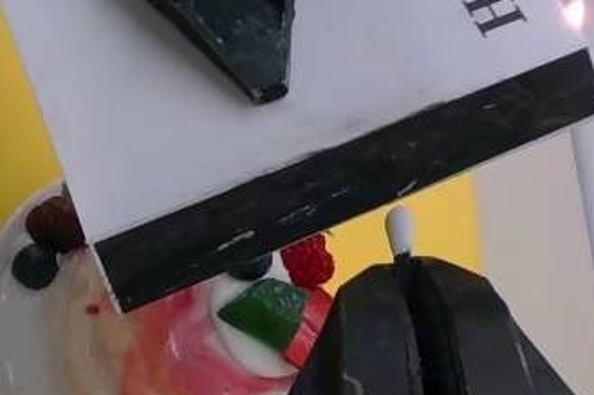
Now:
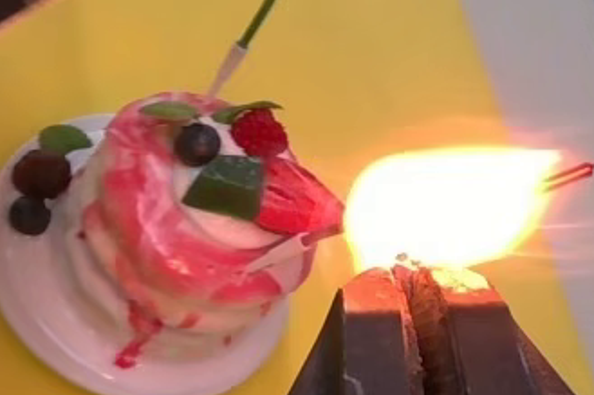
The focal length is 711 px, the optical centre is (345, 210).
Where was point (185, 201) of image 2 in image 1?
[220, 314]
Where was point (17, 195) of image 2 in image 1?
[28, 240]
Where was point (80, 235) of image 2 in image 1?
[91, 310]
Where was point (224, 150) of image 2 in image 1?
[272, 272]
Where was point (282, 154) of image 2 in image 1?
[324, 285]
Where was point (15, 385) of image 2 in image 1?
out of view
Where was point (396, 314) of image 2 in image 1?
on the gripper
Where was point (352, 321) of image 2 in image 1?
on the gripper
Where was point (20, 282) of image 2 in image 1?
[4, 335]
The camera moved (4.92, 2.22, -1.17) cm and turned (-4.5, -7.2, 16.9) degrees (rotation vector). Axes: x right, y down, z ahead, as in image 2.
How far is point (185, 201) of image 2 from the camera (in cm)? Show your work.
In image 1: (220, 314)
Lens distortion: small
With the camera's turn undone = (220, 314) rotated by (4.5, 7.2, -16.9) degrees = (337, 275)
Shift in x = 337 - 185 = 152 px
Pixels from centre = 337 - 345 = -8 px
Depth = (focal length * move right - pixels from centre * move ahead) / shift = (711 * 4.92 - (-8) * (-1.17)) / 152 = (3498.12 - 9.36) / 152 = 3488.76 / 152 = 23.0 cm
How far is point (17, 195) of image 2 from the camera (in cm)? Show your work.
In image 1: (28, 240)
Lens distortion: small
With the camera's turn undone = (28, 240) rotated by (4.5, 7.2, -16.9) degrees = (143, 258)
Shift in x = 143 - 17 = 126 px
Pixels from centre = 143 - 345 = -202 px
Depth = (focal length * move right - pixels from centre * move ahead) / shift = (711 * 4.92 - (-202) * (-1.17)) / 126 = (3498.12 - 236.34) / 126 = 3261.78 / 126 = 25.9 cm
